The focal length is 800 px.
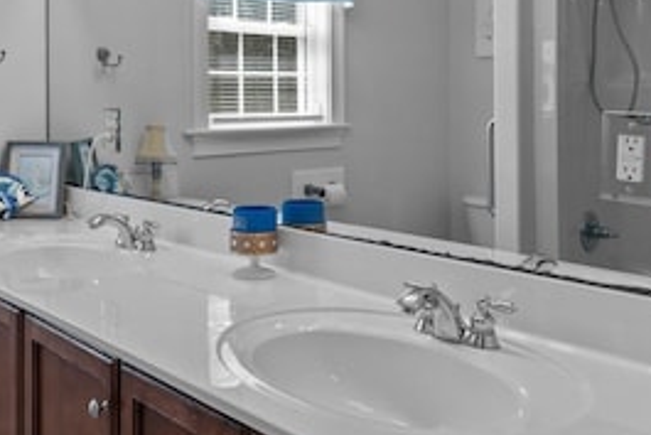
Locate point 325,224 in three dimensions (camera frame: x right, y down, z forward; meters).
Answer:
(-0.01, 0.01, 1.73)

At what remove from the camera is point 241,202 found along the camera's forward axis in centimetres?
195

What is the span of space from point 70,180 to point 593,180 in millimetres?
1712

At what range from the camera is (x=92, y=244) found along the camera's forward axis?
208 centimetres

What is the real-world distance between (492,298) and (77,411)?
0.72m

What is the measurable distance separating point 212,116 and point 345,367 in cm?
89

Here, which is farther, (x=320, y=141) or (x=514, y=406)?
(x=320, y=141)

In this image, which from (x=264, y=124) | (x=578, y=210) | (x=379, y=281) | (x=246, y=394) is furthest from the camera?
(x=264, y=124)

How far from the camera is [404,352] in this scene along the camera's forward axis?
129 cm

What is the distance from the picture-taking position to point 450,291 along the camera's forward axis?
1449 millimetres

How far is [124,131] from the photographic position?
2294mm

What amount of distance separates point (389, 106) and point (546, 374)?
0.66 metres

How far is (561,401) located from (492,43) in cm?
64

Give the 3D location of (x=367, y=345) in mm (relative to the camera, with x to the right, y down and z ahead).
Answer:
(61, 202, 1327)

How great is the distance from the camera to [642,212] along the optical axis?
1.26 meters

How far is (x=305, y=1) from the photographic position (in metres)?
1.73

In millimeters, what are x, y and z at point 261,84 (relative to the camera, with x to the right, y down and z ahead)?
(-155, -315, 1873)

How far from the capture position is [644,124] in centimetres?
124

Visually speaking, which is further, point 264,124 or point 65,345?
point 264,124

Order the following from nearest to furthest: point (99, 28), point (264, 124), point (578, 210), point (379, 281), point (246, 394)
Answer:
point (246, 394), point (578, 210), point (379, 281), point (264, 124), point (99, 28)

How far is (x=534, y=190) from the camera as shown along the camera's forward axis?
1.39 metres

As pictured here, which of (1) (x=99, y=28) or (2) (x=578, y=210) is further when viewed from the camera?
(1) (x=99, y=28)

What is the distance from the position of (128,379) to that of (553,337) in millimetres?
661
